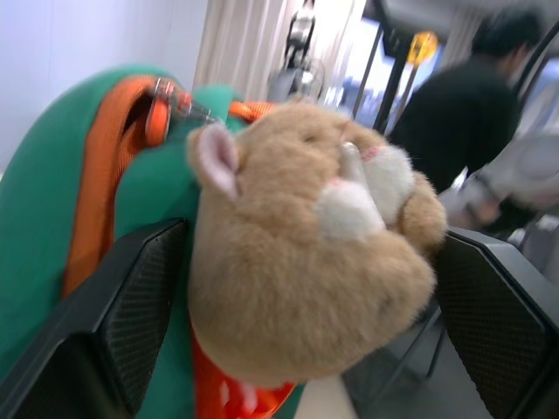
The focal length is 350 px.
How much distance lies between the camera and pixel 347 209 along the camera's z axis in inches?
3.09

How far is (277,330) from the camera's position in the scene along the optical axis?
0.073 m

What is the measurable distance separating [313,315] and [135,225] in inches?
2.05

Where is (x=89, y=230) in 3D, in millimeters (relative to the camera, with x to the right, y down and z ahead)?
(-50, 5, 91)

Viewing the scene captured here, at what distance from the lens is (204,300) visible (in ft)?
0.261

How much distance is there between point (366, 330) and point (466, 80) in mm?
1043

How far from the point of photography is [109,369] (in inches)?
2.36

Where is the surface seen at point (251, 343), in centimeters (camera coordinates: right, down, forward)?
(-0.6, 2.8, 7.3)

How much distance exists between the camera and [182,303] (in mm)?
92

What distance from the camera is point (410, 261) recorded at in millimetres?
76

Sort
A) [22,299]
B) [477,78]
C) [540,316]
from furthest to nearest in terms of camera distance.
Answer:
[477,78], [22,299], [540,316]

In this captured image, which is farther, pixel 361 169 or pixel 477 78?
pixel 477 78

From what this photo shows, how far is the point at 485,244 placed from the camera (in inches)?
3.07

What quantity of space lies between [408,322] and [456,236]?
0.092 ft

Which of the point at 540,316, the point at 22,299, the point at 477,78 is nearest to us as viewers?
the point at 540,316

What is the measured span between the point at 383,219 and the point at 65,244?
0.272 ft

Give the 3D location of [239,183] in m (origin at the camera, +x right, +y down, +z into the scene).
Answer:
(-0.010, -0.007, 0.086)

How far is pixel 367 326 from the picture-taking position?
73 mm

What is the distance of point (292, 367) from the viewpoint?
0.074m

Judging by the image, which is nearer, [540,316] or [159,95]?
[540,316]

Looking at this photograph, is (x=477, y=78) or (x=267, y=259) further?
(x=477, y=78)

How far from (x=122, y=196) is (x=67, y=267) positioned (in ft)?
0.075

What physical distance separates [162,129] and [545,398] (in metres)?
0.109
